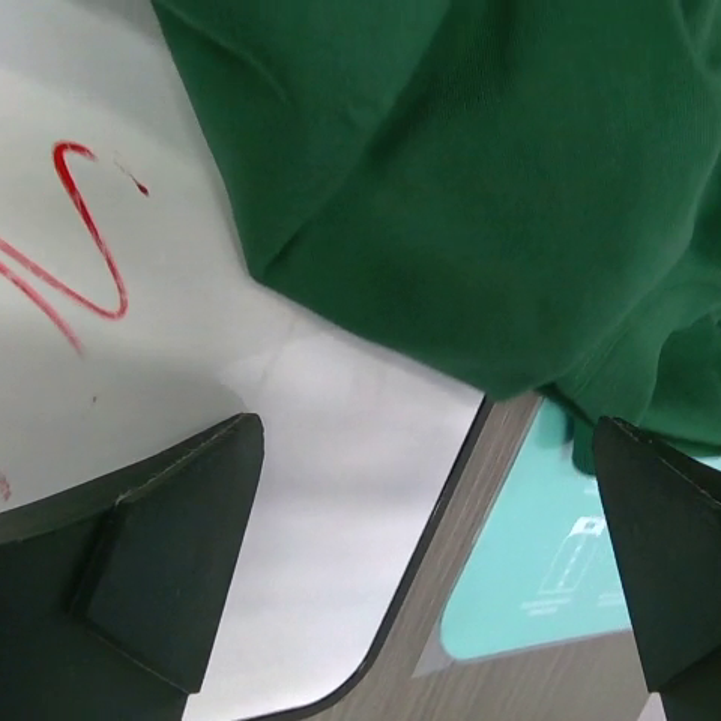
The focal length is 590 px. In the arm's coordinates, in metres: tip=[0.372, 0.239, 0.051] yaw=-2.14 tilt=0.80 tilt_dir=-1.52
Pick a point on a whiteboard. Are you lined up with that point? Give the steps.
Whiteboard: pixel (114, 329)
Going straight down, the gripper lands at: (354, 386)
Gap right in the image ≈ -0.057 m
Gap up in the image ≈ 0.032 m
Image right, in the arm's axes = (cos(yaw), sin(yaw)) = (cos(-2.14), sin(-2.14)) = (-0.539, -0.842)
Image up, in the arm's axes = (-sin(yaw), cos(yaw)) = (0.842, -0.539)
Move = gap right × image right + gap up × image up = -0.057 × (-0.539, -0.842) + 0.032 × (0.842, -0.539) = (0.058, 0.031) m
Goal = tip + move = (0.372, 0.239) + (0.058, 0.031) = (0.430, 0.270) m
Length of the move = √(0.058² + 0.031²) = 0.066 m
Lined up (within 0.02 m)? 0.066 ≥ 0.02, so no
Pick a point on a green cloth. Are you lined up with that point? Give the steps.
Green cloth: pixel (547, 196)
Going straight down, the gripper lands at: (354, 386)
Gap right in the image ≈ 0.037 m
Gap up in the image ≈ 0.055 m
Image right, in the arm's axes = (cos(yaw), sin(yaw)) = (cos(-2.14), sin(-2.14)) = (-0.539, -0.842)
Image up, in the arm's axes = (-sin(yaw), cos(yaw)) = (0.842, -0.539)
Move = gap right × image right + gap up × image up = 0.037 × (-0.539, -0.842) + 0.055 × (0.842, -0.539) = (0.026, -0.061) m
Goal = tip + move = (0.372, 0.239) + (0.026, -0.061) = (0.398, 0.178) m
Length of the move = √(0.026² + (-0.061)²) = 0.066 m
Lined up (within 0.02 m)? 0.066 ≥ 0.02, so no
